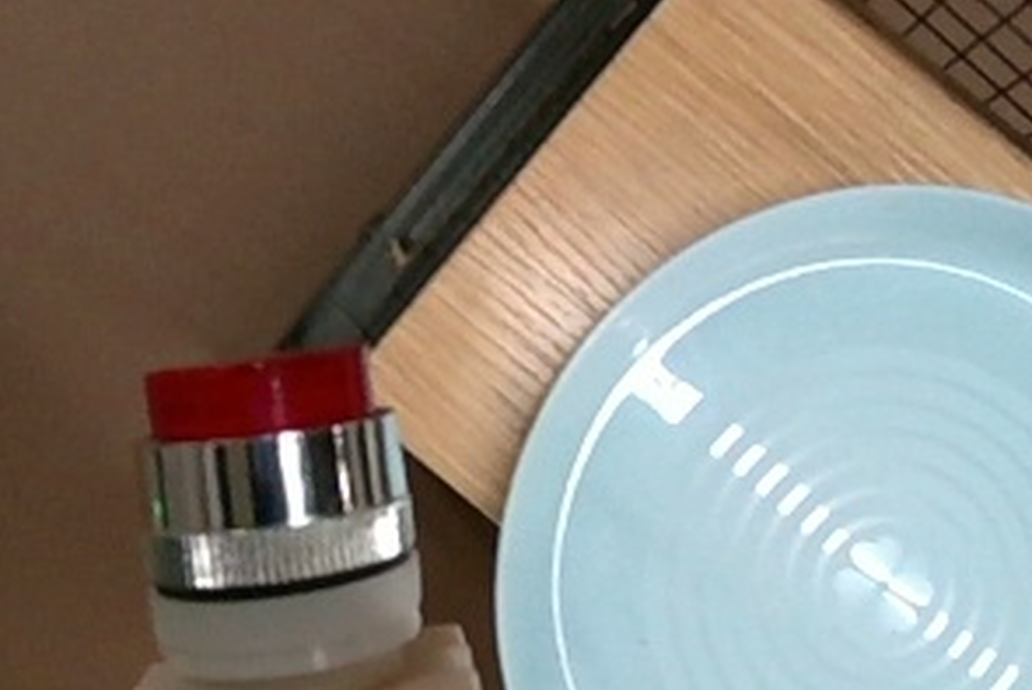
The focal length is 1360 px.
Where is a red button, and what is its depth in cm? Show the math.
Position in the image: (292, 390)
Edges: (148, 411), (370, 381)
Span in the image = sqrt((370 - 148)**2 + (411 - 381)**2) = 224 px
Physical span ~ 2.2 cm
Distance from the camera = focal length * physical span / span in the image = 1360 * 2.2 / 224 = 13.4 cm
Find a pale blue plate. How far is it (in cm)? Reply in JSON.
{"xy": [907, 555], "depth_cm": 31.7}
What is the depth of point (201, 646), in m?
0.131
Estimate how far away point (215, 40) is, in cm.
48.4
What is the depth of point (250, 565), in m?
0.130
